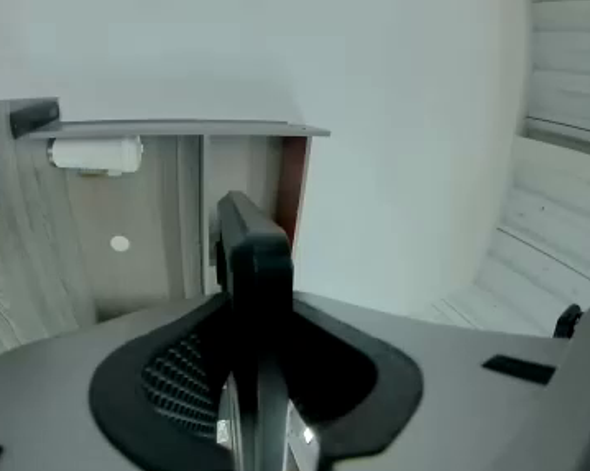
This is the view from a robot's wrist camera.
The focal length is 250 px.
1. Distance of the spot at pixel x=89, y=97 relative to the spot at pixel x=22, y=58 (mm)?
About 104 millimeters.
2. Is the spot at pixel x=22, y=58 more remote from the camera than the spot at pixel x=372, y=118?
No
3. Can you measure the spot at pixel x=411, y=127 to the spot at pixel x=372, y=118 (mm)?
approx 83 millimeters
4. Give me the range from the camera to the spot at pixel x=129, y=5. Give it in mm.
150 millimeters from the camera.
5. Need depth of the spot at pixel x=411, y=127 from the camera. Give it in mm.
I'd estimate 362 millimeters.
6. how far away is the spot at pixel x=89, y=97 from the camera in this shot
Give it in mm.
It's about 180 millimeters away.
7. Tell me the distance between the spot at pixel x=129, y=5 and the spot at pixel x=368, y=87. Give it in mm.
~321 millimeters
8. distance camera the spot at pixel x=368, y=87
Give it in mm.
305 millimeters, roughly.
